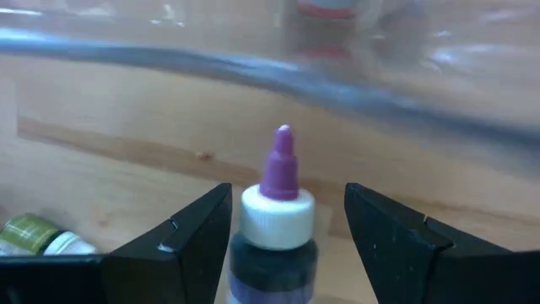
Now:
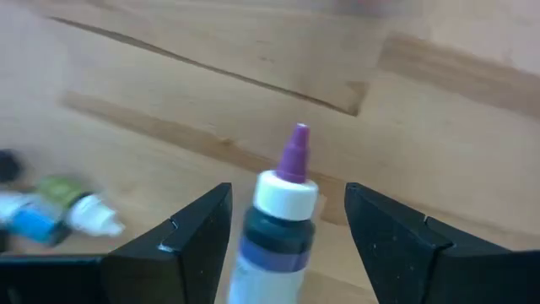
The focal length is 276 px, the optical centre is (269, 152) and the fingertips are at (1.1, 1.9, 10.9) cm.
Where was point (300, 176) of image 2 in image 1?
[292, 192]
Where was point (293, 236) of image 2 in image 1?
[290, 270]
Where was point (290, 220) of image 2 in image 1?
[285, 250]
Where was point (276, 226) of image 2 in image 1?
[269, 259]
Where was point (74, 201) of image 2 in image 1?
[47, 243]
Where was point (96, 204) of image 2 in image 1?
[72, 243]
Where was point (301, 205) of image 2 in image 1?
[297, 228]
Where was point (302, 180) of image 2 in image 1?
[294, 195]
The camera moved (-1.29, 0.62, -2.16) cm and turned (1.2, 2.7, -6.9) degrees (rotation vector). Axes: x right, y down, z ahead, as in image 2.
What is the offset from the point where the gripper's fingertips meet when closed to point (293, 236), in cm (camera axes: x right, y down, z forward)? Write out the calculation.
Same point in image 1: (290, 270)
Lens distortion: small
Corrected for the turn = (290, 270) rotated by (-1.2, -2.7, 6.9) degrees = (262, 278)
Disparity in y = 278 - 236 = 42 px
Pixels from centre = 278 - 152 = 126 px
Depth = (focal length * move down - pixels from centre * move ahead) / disparity = (276 * 0.62 - 126 * (-2.16)) / 42 = (171.12 - (-272.16)) / 42 = 443.28 / 42 = 10.6 cm
Right of the camera = (x - centre x) * depth / focal length = (293 - 269) * 10.6 / 276 = 0.9 cm
Down from the camera = (y - centre y) * depth / focal length = (236 - 152) * 10.6 / 276 = 3.2 cm
From the fingertips = (right, down, depth) - fingertips = (0.9, 3.2, 10.6) - (1.1, 1.9, 10.9) = (-0.2, 1.3, -0.3) cm
Would the fingertips close on that exact spot? maybe
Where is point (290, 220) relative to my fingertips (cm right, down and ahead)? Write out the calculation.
Same point in image 1: (285, 250)
Lens distortion: small
Corrected for the turn = (285, 250) rotated by (-1.2, -2.7, 6.9) degrees = (260, 257)
Disparity in y = 257 - 220 = 37 px
Pixels from centre = 257 - 152 = 105 px
Depth = (focal length * move down - pixels from centre * move ahead) / disparity = (276 * 0.62 - 105 * (-2.16)) / 37 = (171.12 - (-226.8)) / 37 = 397.92 / 37 = 10.8 cm
Right of the camera = (x - centre x) * depth / focal length = (290 - 269) * 10.8 / 276 = 0.8 cm
Down from the camera = (y - centre y) * depth / focal length = (220 - 152) * 10.8 / 276 = 2.7 cm
From the fingertips = (right, down, depth) - fingertips = (0.8, 2.7, 10.8) - (1.1, 1.9, 10.9) = (-0.3, 0.8, -0.1) cm
Would the fingertips close on that exact spot? yes
